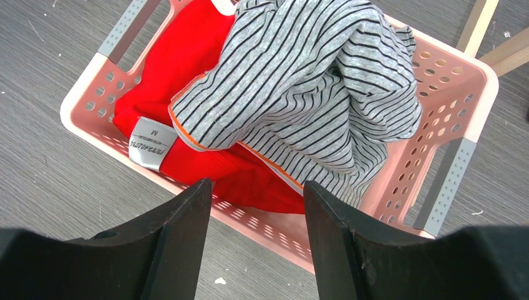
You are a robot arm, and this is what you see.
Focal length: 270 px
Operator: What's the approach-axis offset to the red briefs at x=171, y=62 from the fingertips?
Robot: 4.9 inches.
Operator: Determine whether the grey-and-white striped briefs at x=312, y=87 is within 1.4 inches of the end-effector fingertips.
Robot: No
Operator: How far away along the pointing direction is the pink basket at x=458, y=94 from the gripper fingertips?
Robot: Around 4.4 inches forward.
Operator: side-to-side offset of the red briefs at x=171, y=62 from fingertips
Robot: 2.9 inches left, roughly.
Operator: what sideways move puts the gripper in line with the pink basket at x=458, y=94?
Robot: For the pink basket at x=458, y=94: 7.1 inches right.
